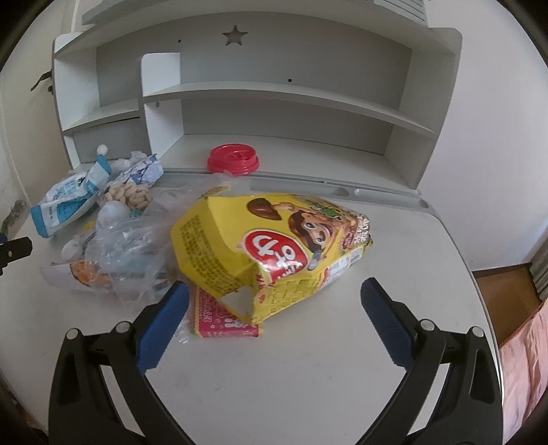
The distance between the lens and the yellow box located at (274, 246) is 11.0 cm.
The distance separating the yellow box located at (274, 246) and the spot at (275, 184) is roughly 19.7 cm.
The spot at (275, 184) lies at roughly 29.6 cm from the camera.
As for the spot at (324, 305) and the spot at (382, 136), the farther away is the spot at (382, 136).
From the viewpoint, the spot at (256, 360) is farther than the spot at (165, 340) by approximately 5.8 cm.
